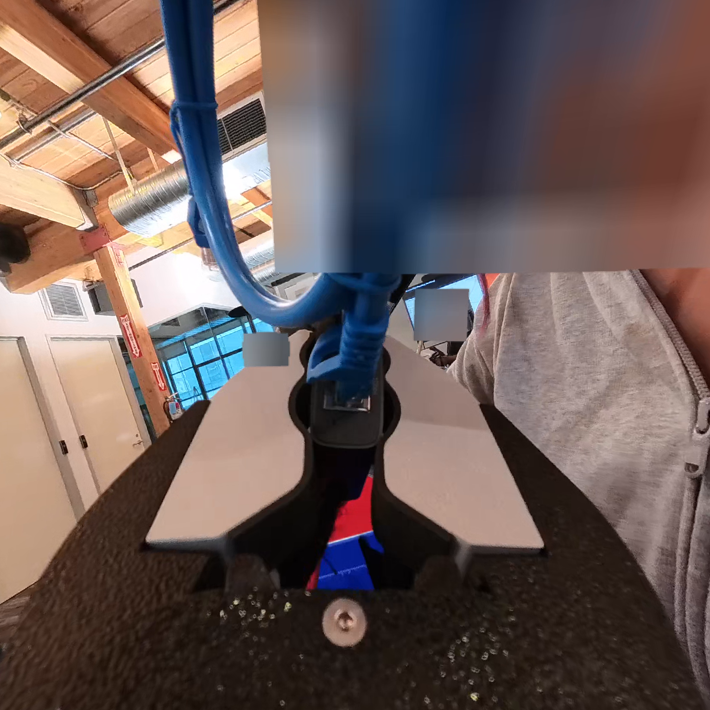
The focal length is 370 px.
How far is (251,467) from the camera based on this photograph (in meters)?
0.075

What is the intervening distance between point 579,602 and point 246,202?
15.870 ft

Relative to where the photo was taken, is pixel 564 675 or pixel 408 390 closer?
pixel 564 675

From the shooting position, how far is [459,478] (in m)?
0.075

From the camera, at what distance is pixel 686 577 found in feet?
0.519

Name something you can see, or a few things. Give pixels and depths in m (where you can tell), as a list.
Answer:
- small dark grey switch (346, 421): 0.093 m
- blue ethernet cord (204, 159)

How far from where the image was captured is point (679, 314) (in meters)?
0.225

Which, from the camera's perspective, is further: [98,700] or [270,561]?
[270,561]

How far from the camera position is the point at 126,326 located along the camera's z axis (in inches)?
143.89

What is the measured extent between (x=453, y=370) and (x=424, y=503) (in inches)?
14.53

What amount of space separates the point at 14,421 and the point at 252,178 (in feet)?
11.042

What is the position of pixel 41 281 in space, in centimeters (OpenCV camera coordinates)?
(-336.8, -79.3, 387.0)

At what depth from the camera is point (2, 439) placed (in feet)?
11.221

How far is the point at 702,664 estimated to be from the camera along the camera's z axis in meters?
0.148

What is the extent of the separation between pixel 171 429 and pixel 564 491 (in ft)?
0.273

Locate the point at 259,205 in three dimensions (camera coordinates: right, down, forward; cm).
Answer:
(-120.1, -185.7, 462.8)

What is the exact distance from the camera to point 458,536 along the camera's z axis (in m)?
0.064
